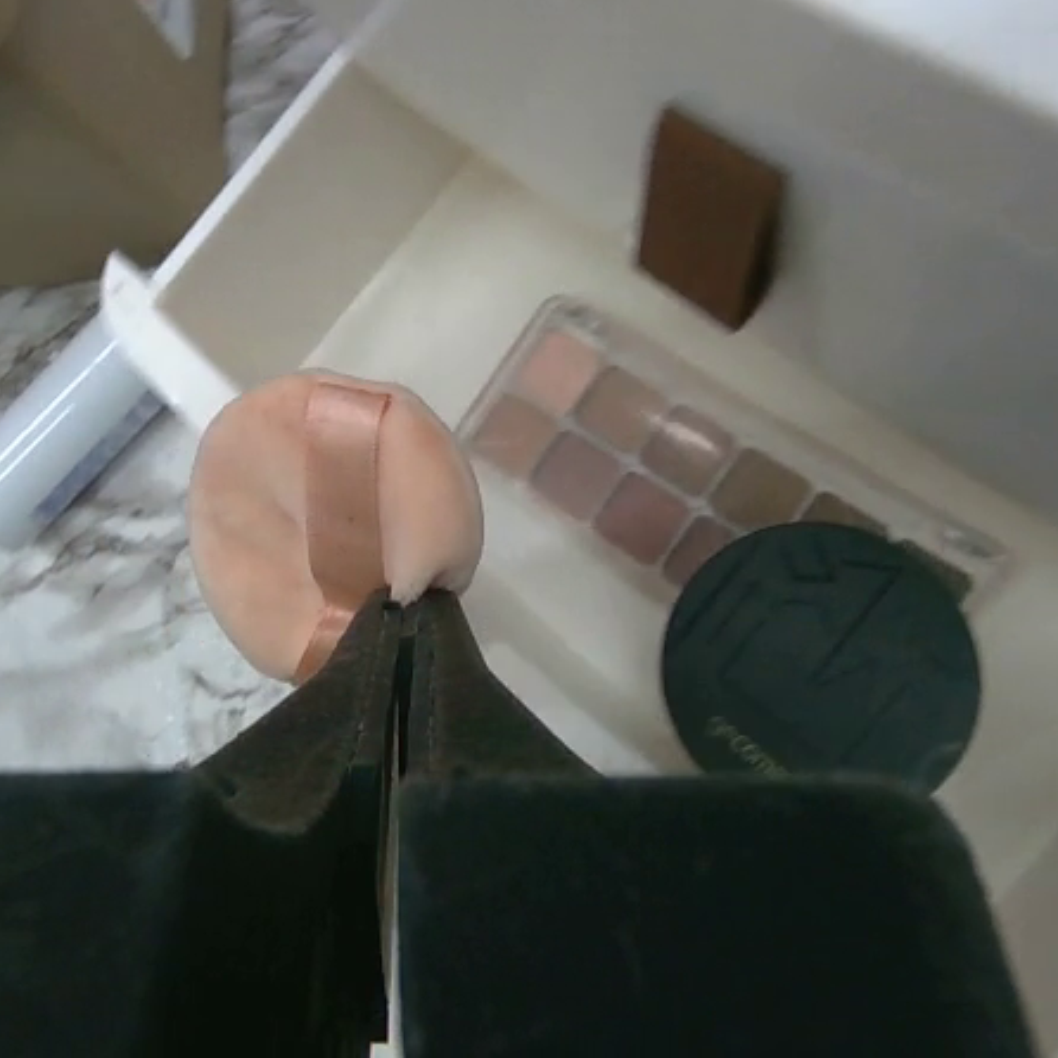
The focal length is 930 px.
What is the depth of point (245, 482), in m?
0.150
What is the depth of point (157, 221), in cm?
37.0
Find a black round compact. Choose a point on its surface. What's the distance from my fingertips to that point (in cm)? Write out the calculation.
Where the fingertips would meet: at (421, 617), depth ≈ 14.9 cm
Black round compact: at (817, 653), depth ≈ 18.8 cm
Ahead = object depth - fingertip depth = 18.8 - 14.9 = 3.9 cm
Right of the fingertips ≈ 7.9 cm
Down from the fingertips ≈ 1.3 cm
Total distance = √(ahead² + right² + down²) = √(3.9² + 7.9² + 1.3²) = 8.9 cm
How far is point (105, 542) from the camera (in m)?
0.395
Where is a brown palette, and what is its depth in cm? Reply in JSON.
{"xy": [596, 418], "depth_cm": 24.9}
